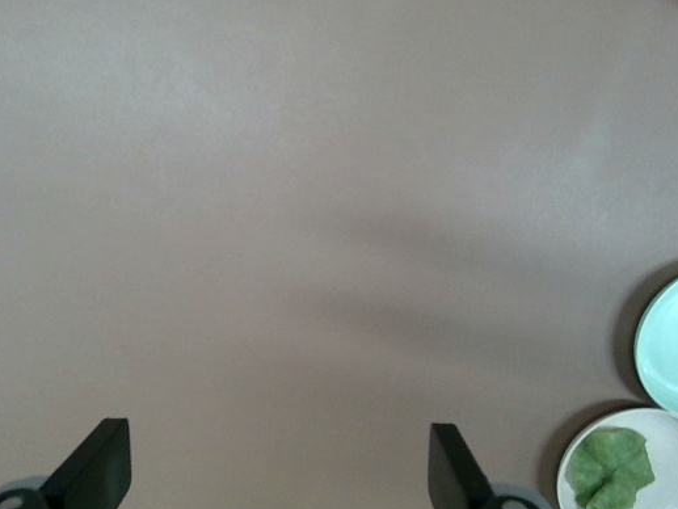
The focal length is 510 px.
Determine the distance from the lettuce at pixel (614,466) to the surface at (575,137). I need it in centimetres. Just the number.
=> 41.4
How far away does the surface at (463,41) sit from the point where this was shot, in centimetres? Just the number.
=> 56.3
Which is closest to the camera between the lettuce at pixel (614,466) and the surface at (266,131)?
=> surface at (266,131)
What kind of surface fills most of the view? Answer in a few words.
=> A plain, smooth greyish-beige surface
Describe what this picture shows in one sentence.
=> Two black gripper fingers are at the bottom edge above a mostly bare greyish-beige surface, with a pale turquoise dish and a white dish holding a green leaf partly in view on the right.
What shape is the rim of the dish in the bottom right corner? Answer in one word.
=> Round
